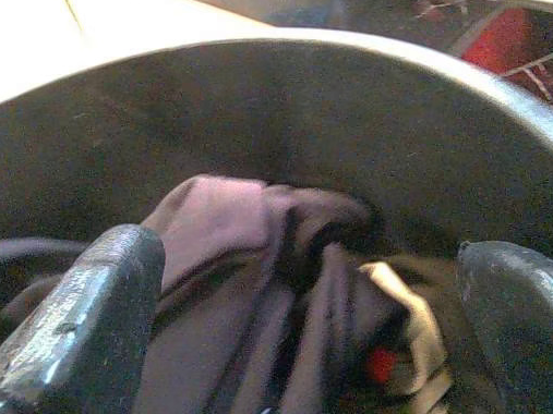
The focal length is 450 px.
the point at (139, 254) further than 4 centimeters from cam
Yes
